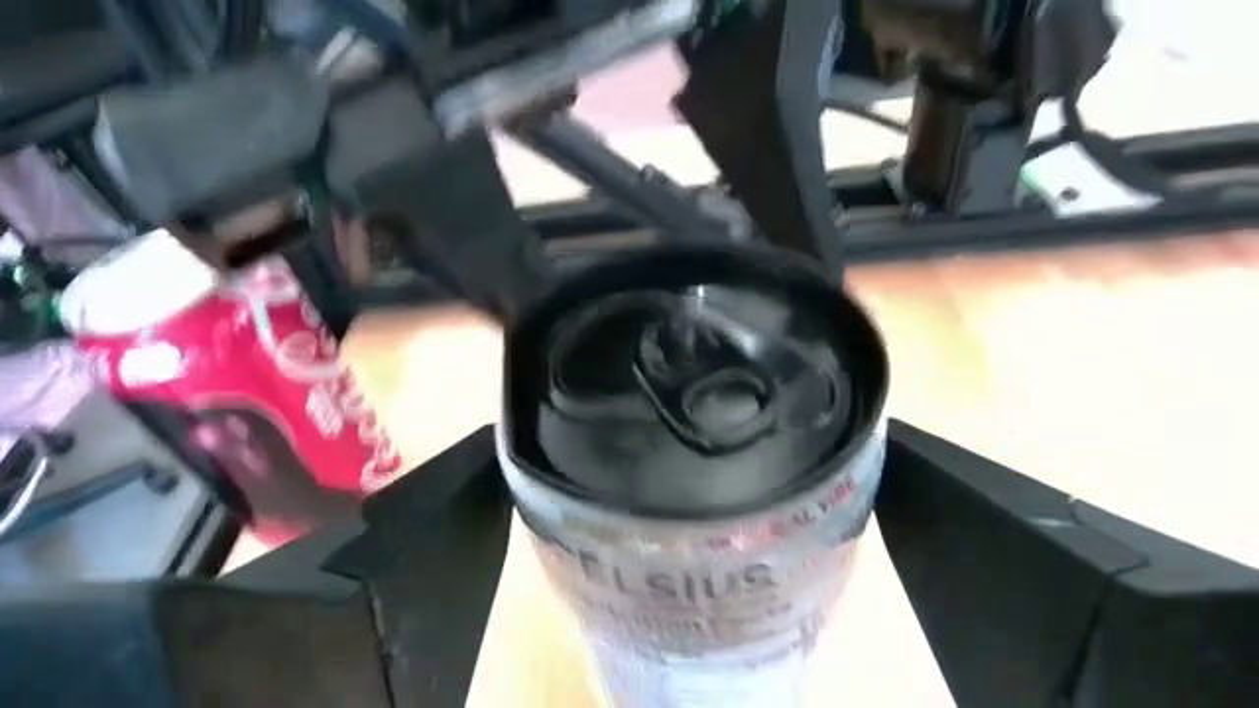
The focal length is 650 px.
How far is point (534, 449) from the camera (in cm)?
9.1
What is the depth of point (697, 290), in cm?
10.6
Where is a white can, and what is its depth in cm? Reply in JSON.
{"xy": [687, 490], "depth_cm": 8.4}
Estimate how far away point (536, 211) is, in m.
0.400
